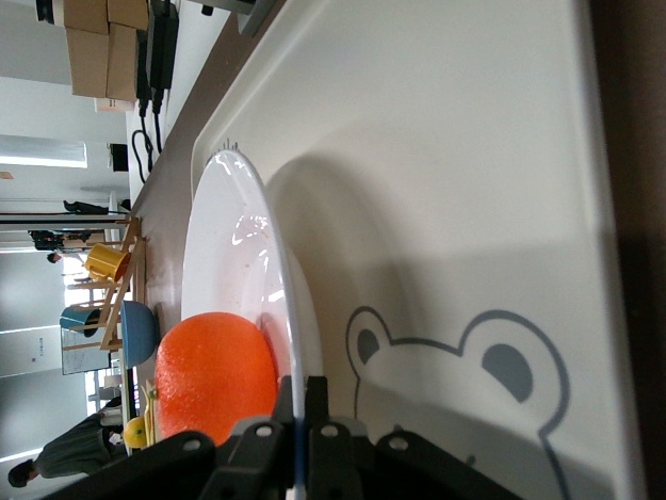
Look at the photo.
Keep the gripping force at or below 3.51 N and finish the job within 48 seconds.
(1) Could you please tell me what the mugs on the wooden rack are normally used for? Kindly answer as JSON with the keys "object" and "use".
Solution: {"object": "mug", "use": "holding drinks"}
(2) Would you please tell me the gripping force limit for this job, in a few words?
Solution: 3.51 N
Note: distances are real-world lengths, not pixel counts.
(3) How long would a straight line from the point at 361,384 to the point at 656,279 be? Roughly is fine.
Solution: Estimated: 5 inches.
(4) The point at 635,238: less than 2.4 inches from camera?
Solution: nope
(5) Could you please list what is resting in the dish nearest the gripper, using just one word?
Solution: Orange
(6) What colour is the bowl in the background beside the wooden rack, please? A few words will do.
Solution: Blue
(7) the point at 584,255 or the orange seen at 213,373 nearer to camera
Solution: The point at 584,255 is the nearer one.
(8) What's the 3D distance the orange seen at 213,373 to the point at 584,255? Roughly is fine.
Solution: Best guess: 7 inches.
